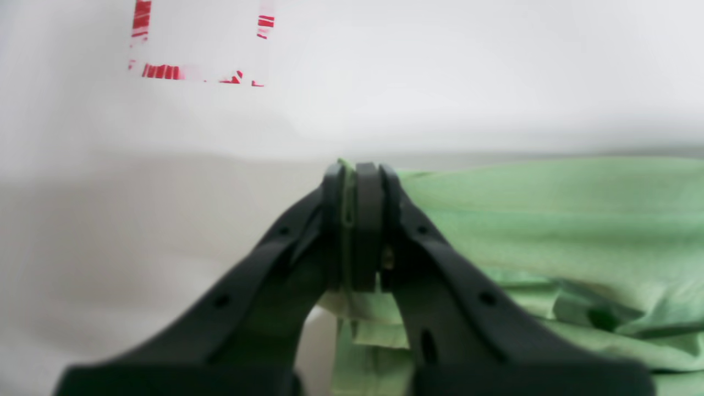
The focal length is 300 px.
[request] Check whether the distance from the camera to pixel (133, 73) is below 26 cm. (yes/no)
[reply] yes
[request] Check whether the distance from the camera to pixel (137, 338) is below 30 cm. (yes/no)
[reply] yes
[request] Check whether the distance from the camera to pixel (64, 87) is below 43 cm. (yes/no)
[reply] yes
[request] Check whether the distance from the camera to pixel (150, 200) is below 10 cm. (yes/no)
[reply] no
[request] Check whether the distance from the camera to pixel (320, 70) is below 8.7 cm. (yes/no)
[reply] no
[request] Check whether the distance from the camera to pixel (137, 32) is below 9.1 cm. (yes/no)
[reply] no
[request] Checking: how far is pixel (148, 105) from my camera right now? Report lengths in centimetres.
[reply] roughly 17.8 cm
